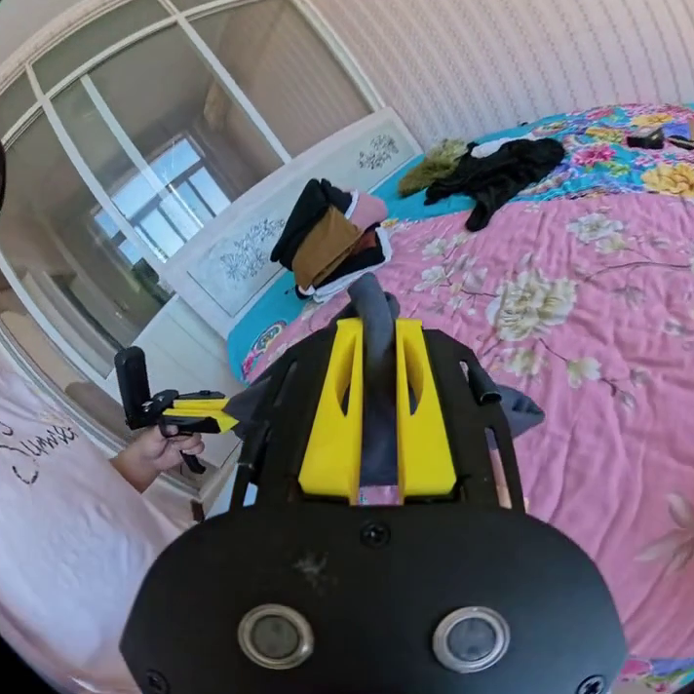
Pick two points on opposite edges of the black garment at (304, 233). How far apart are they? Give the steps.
Actual size ≈ 27.8 cm
Opposite edges: (285, 267), (333, 186)
Size in pixels = √((333 - 285)² + (267 - 186)²) = 94 px
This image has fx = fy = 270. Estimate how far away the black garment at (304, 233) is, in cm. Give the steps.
Distance from the camera = focal length · actual size / size in pixels = 270 · 27.8 / 94 = 79.9 cm
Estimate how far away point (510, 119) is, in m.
1.257
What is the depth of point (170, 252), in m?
1.104
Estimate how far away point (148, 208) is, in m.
1.001
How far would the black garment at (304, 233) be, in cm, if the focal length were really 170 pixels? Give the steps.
Distance from the camera = focal length · actual size / size in pixels = 170 · 27.8 / 94 = 50.3 cm
